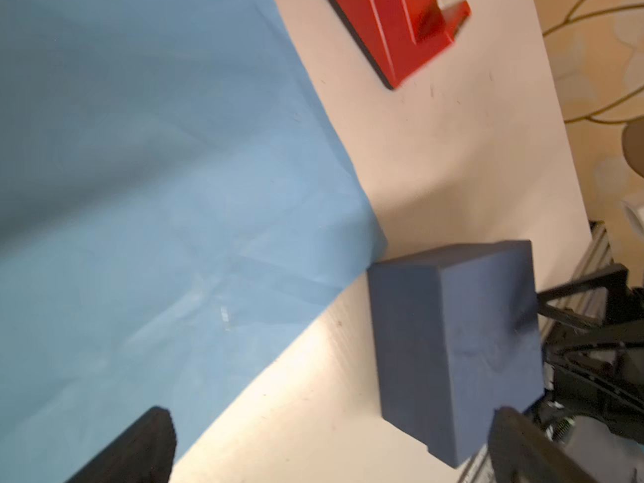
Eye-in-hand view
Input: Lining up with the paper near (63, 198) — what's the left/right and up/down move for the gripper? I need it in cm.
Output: left 13.5 cm; up 2.8 cm
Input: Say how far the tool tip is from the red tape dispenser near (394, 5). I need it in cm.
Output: 25.9 cm
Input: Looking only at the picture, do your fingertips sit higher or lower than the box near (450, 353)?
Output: lower
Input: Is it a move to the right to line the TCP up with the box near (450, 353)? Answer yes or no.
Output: yes
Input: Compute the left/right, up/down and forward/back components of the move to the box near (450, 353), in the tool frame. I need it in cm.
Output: right 8.2 cm; down 8.5 cm; forward 11.0 cm
